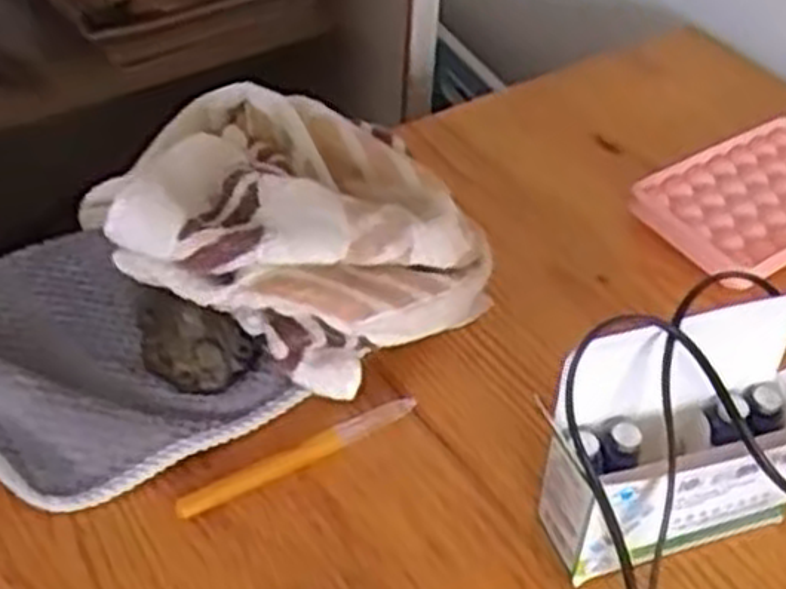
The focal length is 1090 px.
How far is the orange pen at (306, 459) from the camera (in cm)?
53.3
